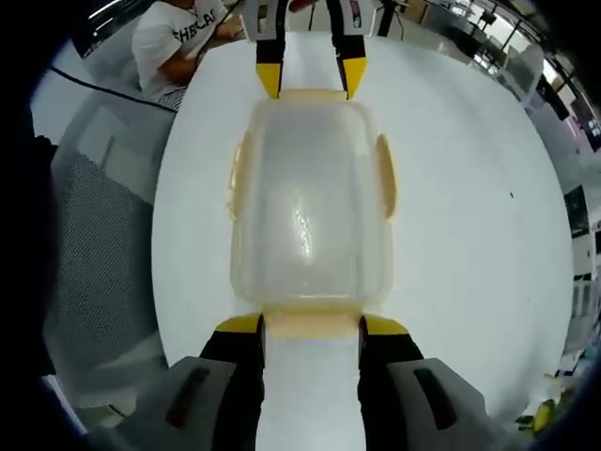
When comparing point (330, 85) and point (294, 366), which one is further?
point (330, 85)

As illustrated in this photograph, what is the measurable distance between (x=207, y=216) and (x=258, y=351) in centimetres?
17.9

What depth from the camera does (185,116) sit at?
0.247 meters

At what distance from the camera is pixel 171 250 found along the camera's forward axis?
0.654 feet

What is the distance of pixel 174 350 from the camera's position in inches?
6.76

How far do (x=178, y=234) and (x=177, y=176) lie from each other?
0.270 ft

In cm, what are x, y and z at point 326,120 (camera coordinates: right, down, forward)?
(2.4, -14.0, 23.0)

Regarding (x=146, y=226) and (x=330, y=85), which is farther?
(x=330, y=85)

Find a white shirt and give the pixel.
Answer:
(178,38)

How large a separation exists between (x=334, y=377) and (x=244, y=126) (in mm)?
327

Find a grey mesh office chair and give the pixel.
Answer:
[98, 235]

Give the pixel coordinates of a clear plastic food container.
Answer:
(310, 202)

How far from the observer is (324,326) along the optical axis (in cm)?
10.9

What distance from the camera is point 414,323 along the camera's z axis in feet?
0.593

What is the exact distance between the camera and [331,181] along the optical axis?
20.0 centimetres

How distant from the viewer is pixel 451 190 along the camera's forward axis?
216mm

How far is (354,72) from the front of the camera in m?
0.127

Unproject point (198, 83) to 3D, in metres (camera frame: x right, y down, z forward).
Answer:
(-0.217, -0.288, 0.270)

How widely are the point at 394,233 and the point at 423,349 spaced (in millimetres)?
147

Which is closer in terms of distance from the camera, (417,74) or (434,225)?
(434,225)
